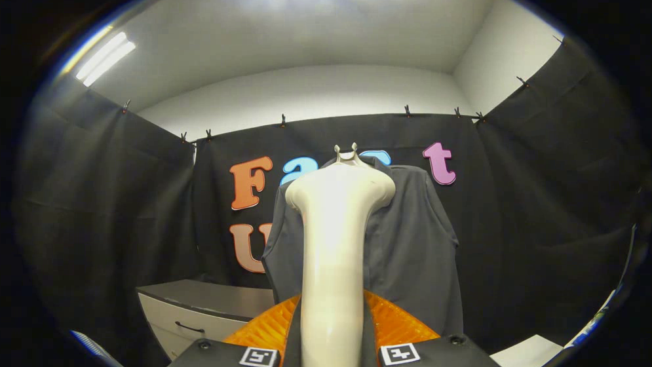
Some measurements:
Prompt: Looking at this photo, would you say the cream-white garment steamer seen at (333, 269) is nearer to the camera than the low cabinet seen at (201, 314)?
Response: yep

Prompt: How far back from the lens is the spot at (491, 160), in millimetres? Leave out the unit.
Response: 1100

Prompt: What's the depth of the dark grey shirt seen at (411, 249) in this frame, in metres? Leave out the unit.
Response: 0.414

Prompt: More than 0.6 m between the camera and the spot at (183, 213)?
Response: yep

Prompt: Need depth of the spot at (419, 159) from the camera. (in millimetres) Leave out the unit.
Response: 1128

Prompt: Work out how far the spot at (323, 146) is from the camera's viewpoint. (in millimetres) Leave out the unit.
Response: 1232

